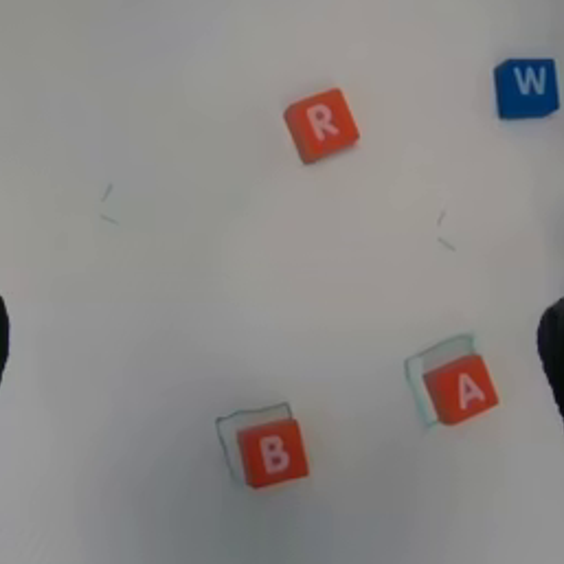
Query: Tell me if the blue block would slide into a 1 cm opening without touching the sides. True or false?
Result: false
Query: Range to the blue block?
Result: 39.5 cm
